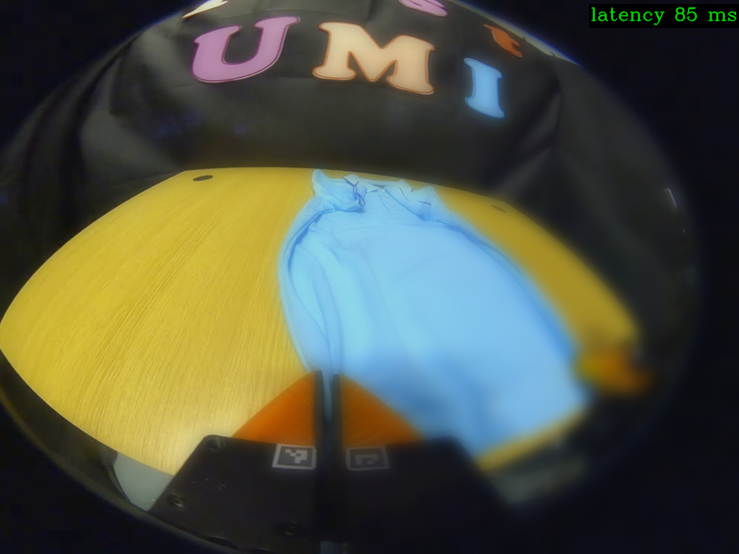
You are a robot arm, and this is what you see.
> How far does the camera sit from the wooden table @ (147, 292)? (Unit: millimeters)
162
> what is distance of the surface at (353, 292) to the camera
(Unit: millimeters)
215
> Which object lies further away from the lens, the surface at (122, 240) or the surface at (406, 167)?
surface at (406, 167)
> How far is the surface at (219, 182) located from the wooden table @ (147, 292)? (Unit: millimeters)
396
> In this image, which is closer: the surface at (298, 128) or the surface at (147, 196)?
surface at (147, 196)
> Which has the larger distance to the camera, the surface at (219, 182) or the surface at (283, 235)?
surface at (219, 182)
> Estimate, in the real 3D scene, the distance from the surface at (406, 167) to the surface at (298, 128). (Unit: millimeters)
330
